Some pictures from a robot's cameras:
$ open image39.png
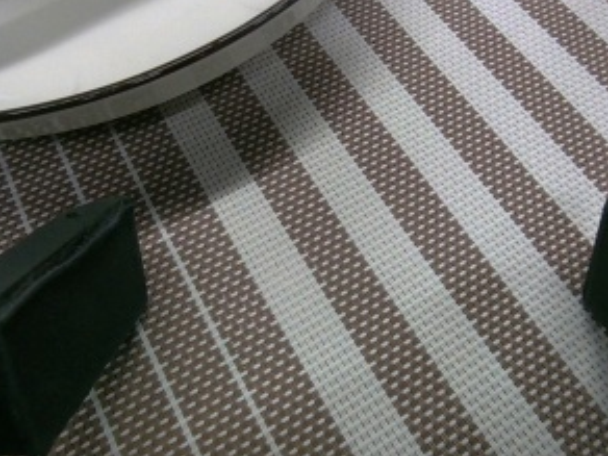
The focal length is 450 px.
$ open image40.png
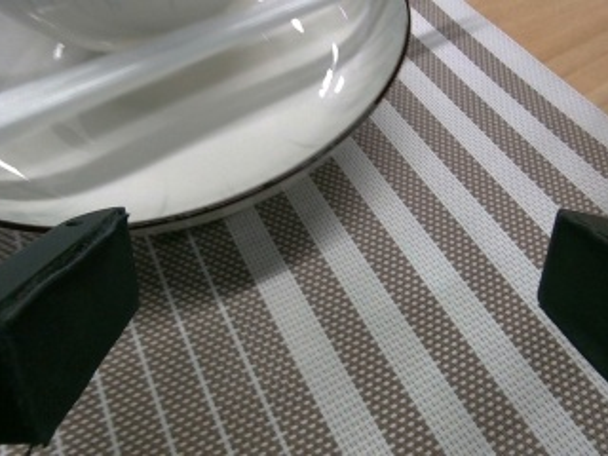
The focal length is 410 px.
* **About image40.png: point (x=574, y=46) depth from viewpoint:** 17.9cm
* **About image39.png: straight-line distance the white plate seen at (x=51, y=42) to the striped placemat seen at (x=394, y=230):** 9.5cm
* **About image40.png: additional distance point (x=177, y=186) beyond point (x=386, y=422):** 2.8cm
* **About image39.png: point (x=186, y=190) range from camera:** 10.5cm
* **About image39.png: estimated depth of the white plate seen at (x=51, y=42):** 11.3cm
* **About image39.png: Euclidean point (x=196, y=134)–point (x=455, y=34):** 7.4cm
